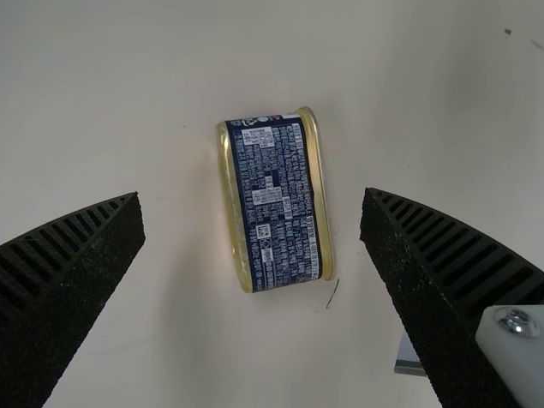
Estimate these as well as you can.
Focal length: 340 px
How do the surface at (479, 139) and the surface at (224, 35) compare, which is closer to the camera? surface at (224, 35)
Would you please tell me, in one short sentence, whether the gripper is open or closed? The gripper is open, with a wide gap between its fingers.
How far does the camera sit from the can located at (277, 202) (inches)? 7.2
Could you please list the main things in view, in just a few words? Navy-and-gold tin, black ridged gripper fingers, pale surface.
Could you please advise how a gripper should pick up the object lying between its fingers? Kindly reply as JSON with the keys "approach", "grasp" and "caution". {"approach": "come down from above with the fingers on either side of the object", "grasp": "close on its two long sides near the middle", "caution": "use moderate force so the thin metal is not dented"}
